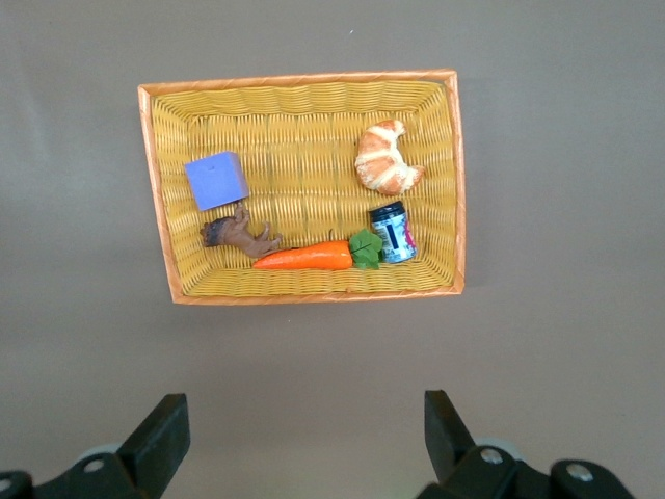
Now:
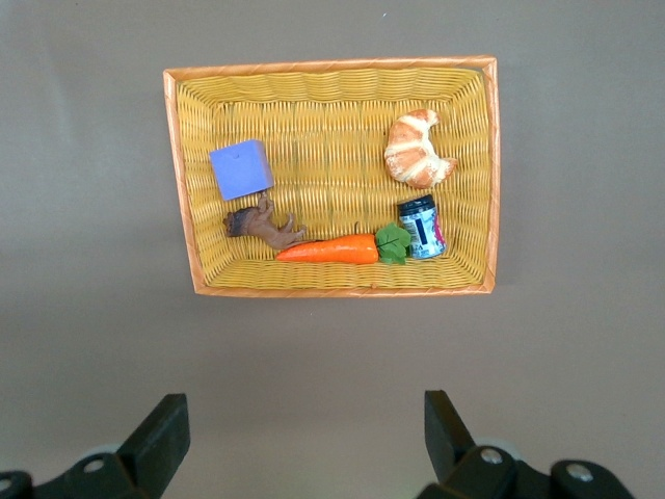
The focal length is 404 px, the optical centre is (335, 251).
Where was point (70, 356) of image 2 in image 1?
[46, 371]
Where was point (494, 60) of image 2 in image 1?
[454, 73]
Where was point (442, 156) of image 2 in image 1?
[410, 164]
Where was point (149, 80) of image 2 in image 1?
[124, 95]
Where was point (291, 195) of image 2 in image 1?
[266, 205]
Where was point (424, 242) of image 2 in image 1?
[395, 247]
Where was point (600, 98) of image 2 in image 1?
[555, 107]
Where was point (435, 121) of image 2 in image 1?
[402, 131]
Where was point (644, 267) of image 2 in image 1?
[604, 265]
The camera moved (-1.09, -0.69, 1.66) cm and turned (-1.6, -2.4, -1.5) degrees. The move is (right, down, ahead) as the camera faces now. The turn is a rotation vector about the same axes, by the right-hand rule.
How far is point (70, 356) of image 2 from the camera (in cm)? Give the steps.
Match in image 1: (46, 371)
Lens distortion: small
Without the rotation = (46, 371) rotated by (1.6, 2.4, 1.5) degrees = (70, 349)
Shift in y = 349 - 356 = -7 px, too small to triangulate
Estimated depth: about 62.0 cm
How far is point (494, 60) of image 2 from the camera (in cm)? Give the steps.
Match in image 1: (454, 73)
Lens distortion: small
Without the rotation = (454, 73) rotated by (1.6, 2.4, 1.5) degrees = (479, 60)
Shift in x = 479 - 494 = -15 px
Pixels from centre = 479 - 335 = 144 px
Depth = (focal length * move right - pixels from centre * move ahead) / shift = (404 * (-1.09) - 144 * 1.66) / (-15) = (-440.36 - 239.04) / (-15) = -679.4 / (-15) = 45.3 cm
